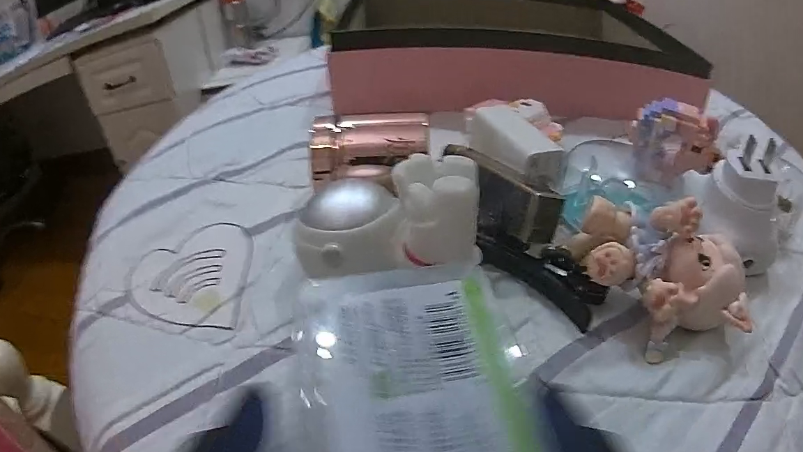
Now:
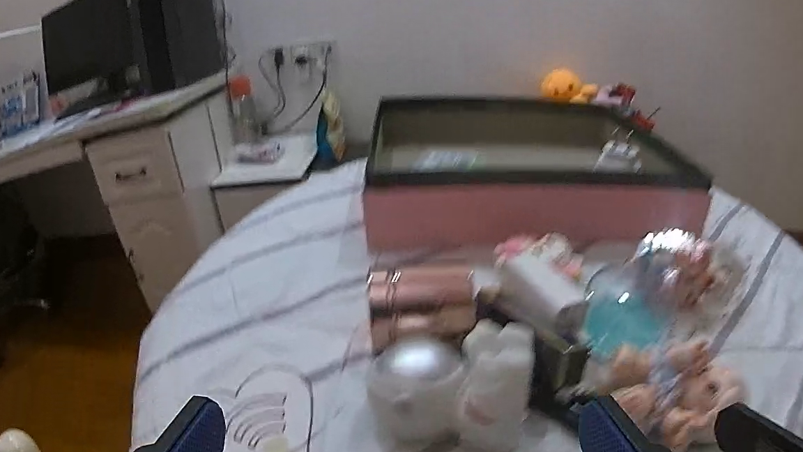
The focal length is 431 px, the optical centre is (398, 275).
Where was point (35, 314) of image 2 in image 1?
[31, 236]
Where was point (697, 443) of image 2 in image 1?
[683, 328]
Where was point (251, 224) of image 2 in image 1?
[218, 99]
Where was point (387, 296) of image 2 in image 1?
[332, 143]
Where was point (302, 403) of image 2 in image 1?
[240, 256]
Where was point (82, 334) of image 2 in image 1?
[77, 249]
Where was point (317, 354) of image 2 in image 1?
[264, 209]
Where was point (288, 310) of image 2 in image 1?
[241, 170]
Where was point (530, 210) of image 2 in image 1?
[508, 75]
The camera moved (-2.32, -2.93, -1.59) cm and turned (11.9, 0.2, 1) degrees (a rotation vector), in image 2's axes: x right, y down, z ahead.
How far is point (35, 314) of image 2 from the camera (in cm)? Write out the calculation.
Match in image 1: (31, 236)
Lens distortion: too large to triangulate
Depth: about 132.6 cm
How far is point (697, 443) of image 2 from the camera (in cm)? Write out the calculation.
Match in image 1: (683, 328)
Lens distortion: too large to triangulate
Depth: about 14.7 cm
